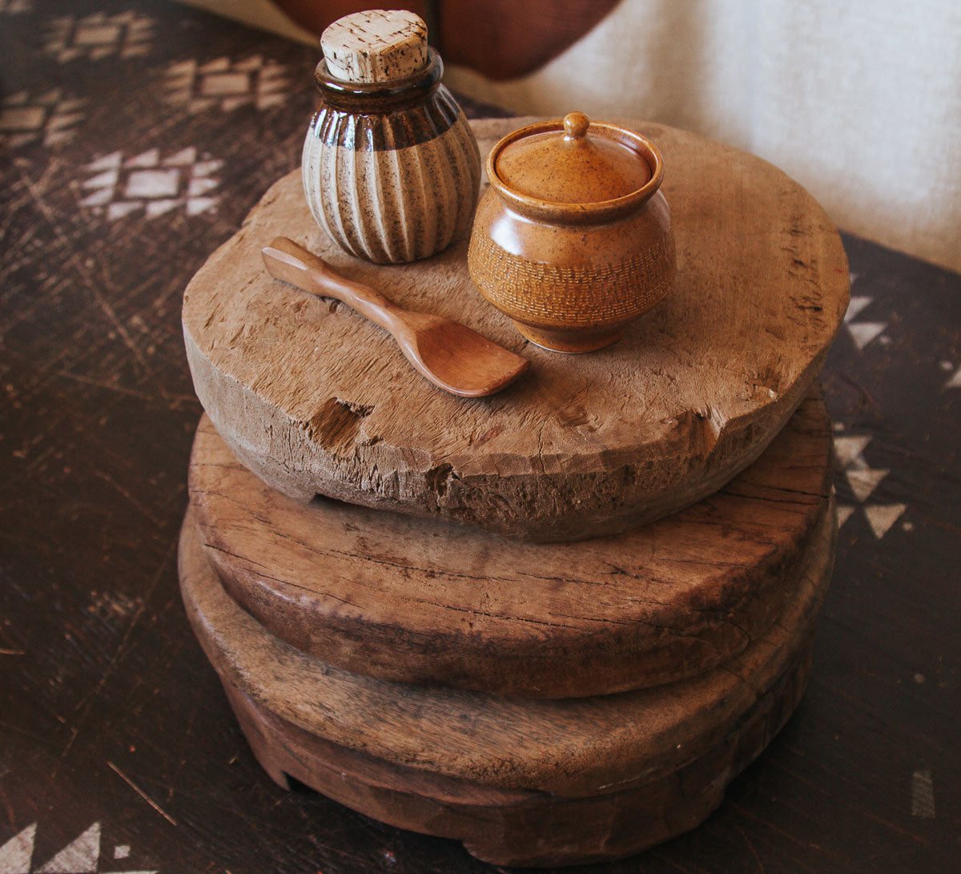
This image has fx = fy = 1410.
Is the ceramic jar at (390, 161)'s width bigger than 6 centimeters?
Yes
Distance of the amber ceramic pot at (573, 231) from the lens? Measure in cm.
61.5 centimeters
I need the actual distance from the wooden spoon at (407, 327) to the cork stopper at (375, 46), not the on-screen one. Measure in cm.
13.3 centimeters
